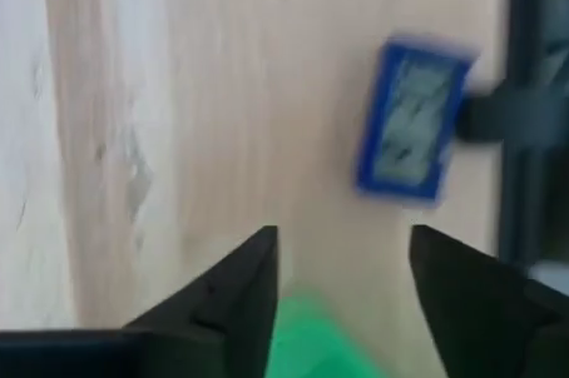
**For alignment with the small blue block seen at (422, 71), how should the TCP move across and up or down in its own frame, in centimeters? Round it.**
4 centimeters right; 4 centimeters up.

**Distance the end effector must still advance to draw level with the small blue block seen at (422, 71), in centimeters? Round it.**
7 centimeters.

